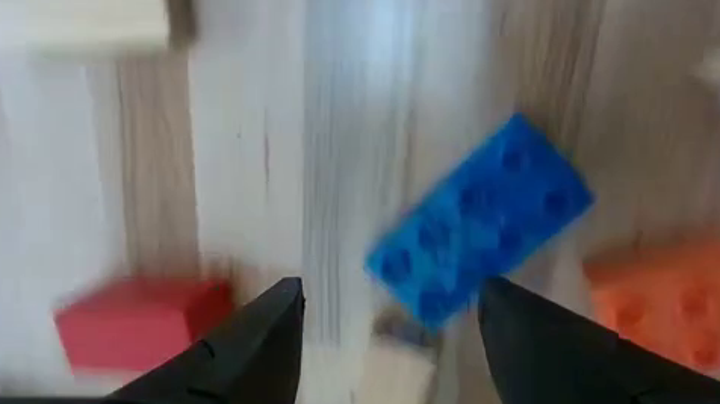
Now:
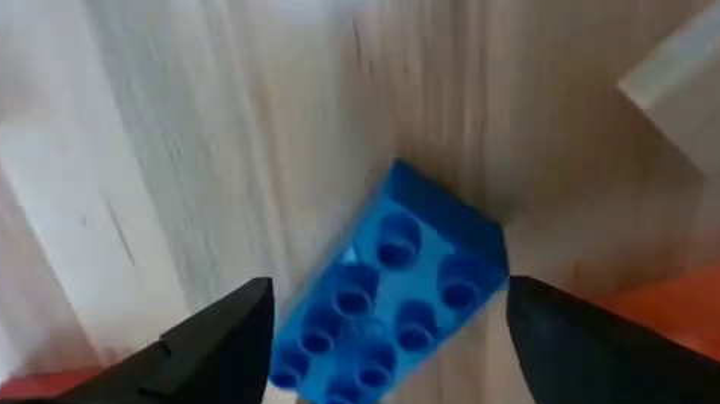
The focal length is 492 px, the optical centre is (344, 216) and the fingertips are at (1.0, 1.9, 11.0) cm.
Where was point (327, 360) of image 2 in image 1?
[429, 264]
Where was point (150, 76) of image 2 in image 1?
[338, 23]
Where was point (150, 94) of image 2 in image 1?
[333, 37]
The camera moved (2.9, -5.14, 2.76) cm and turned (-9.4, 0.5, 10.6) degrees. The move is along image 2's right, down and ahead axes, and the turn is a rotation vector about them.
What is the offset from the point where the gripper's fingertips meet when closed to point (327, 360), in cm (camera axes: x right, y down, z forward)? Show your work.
Match in image 1: (429, 264)
Lens distortion: small
With the camera's turn undone = (429, 264) rotated by (9.4, -0.5, -10.6) degrees = (425, 167)
Parallax in y = 167 - 360 = -193 px
Pixels from centre = 167 - 216 = -49 px
Depth = (focal length × move down - pixels from centre × move ahead) / parallax = (492 × (-5.14) - (-49) × 2.76) / (-193) = (-2528.88 - (-135.24)) / (-193) = -2393.64 / (-193) = 12.4 cm
Right of the camera = (x - centre x) × depth / focal length = (327 - 344) × 12.4 / 492 = -0.4 cm
Down from the camera = (y - centre y) × depth / focal length = (360 - 216) × 12.4 / 492 = 3.6 cm
Offset = (right, down, depth) - fingertips = (-0.4, 3.6, 12.4) - (1.0, 1.9, 11.0) = (-1.4, 1.7, 1.4) cm
Would closing now pinch that exact spot? no
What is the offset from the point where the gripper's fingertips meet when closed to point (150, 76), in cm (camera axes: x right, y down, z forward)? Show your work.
Match in image 1: (338, 23)
Lens distortion: small
With the camera's turn undone = (338, 23) rotated by (9.4, -0.5, -10.6) degrees = (287, -72)
Parallax in y = -72 - 76 = -148 px
Pixels from centre = -72 - 216 = -288 px
Depth = (focal length × move down - pixels from centre × move ahead) / parallax = (492 × (-5.14) - (-288) × 2.76) / (-148) = (-2528.88 - (-794.88)) / (-148) = -1734 / (-148) = 11.7 cm
Right of the camera = (x - centre x) × depth / focal length = (150 - 344) × 11.7 / 492 = -4.6 cm
Down from the camera = (y - centre y) × depth / focal length = (76 - 216) × 11.7 / 492 = -3.3 cm
Offset = (right, down, depth) - fingertips = (-4.6, -3.3, 11.7) - (1.0, 1.9, 11.0) = (-5.6, -5.2, 0.7) cm
Would closing now pinch that exact spot? no
